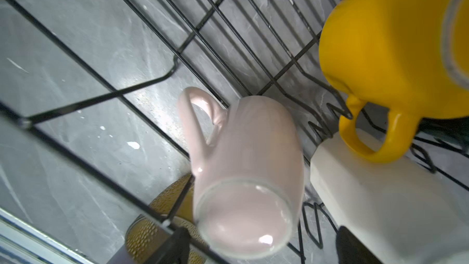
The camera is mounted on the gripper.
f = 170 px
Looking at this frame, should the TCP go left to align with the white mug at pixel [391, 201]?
Nope.
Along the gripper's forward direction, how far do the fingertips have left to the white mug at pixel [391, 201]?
18 millimetres more.
